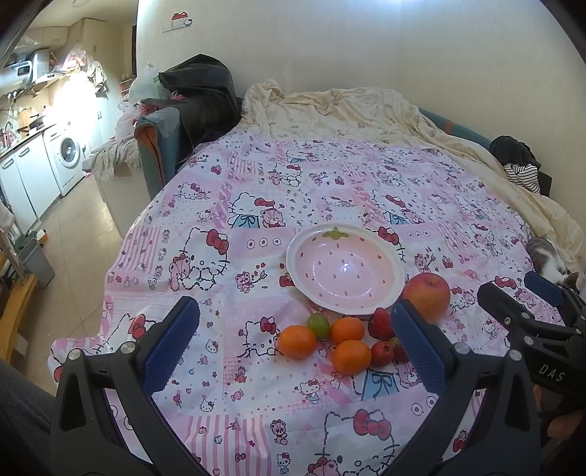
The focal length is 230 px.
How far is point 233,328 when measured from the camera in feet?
0.829

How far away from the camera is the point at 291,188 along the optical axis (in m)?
0.539

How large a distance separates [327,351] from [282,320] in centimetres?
7.2

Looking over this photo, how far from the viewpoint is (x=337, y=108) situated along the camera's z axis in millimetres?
1283

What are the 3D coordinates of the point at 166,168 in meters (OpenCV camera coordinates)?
(-0.325, -0.168, 0.489)

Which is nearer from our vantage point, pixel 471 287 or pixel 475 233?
pixel 471 287

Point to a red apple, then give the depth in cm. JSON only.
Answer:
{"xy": [426, 296], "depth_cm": 26.3}

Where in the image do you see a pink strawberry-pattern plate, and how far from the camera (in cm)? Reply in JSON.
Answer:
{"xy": [394, 273], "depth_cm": 35.3}

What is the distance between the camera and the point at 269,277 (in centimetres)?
33.5

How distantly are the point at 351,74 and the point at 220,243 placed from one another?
66.12 inches

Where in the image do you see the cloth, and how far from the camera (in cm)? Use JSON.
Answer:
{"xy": [329, 182], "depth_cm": 57.6}

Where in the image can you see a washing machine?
(66,154)

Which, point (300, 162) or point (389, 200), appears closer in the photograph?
point (389, 200)

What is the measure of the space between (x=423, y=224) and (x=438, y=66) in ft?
4.782

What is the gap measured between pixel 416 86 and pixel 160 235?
6.059 feet

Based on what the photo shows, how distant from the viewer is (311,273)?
36.1 cm

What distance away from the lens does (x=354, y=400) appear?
7.38 inches

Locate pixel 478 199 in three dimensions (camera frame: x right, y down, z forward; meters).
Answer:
(0.661, -0.129, 0.601)

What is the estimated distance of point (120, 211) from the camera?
0.756m

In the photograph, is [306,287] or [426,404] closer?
[426,404]

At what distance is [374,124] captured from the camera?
1189mm
